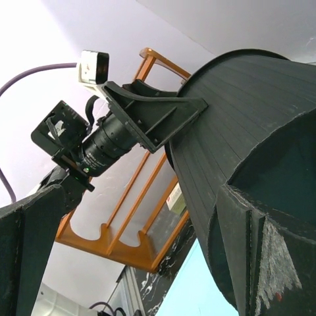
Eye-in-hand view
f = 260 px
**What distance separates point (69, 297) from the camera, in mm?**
888 mm or so.

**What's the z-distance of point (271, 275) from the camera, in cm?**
It's about 8.4 cm away.

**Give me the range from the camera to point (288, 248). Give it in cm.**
I'd say 7.4 cm.

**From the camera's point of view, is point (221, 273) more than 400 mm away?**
no

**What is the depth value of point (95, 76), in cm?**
Looks like 33.8 cm.

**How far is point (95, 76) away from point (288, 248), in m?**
I'd say 0.319 m.

